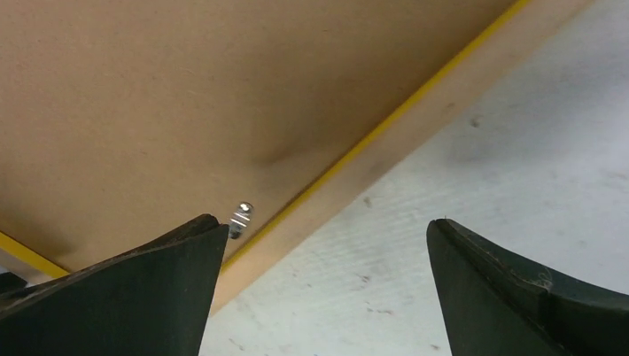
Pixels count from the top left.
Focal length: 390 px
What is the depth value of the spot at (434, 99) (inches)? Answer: 5.4 inches
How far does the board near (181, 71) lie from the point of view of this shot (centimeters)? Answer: 15.6 centimeters
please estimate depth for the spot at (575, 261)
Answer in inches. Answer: 7.4 inches
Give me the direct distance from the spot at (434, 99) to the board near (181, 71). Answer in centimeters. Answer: 10.0 centimeters
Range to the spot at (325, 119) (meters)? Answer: 0.157 meters
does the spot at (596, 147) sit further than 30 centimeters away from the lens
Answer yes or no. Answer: no
